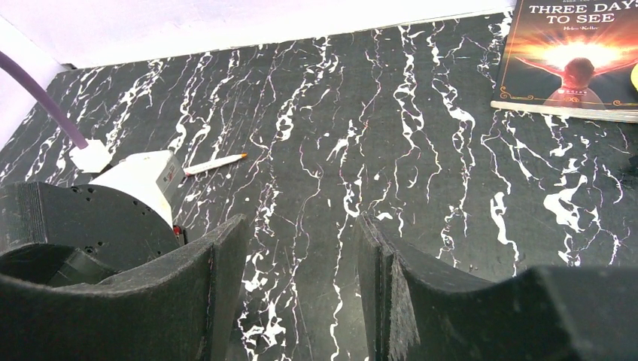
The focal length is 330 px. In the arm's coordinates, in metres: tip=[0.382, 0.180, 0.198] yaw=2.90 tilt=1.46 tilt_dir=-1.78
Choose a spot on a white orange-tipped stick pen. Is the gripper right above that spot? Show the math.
White orange-tipped stick pen: at (216, 163)
Spot straight below the gripper: (365, 306)
Offset right in the image ≈ -0.175 m
Offset up in the image ≈ 0.188 m
Image right, in the arm's axes = (cos(yaw), sin(yaw)) = (cos(2.90), sin(2.90)) = (-0.971, 0.239)
Image up, in the arm's axes = (-sin(yaw), cos(yaw)) = (-0.239, -0.971)
Move = offset right * image right + offset up * image up = -0.175 * (-0.971, 0.239) + 0.188 * (-0.239, -0.971) = (0.125, -0.224) m
Target = tip + move = (0.382, 0.180) + (0.125, -0.224) = (0.507, -0.044) m
Distance to move = sqrt(0.125^2 + (-0.224)^2) = 0.257 m
Lined up (within 0.02 m)? 0.257 >= 0.02, so no
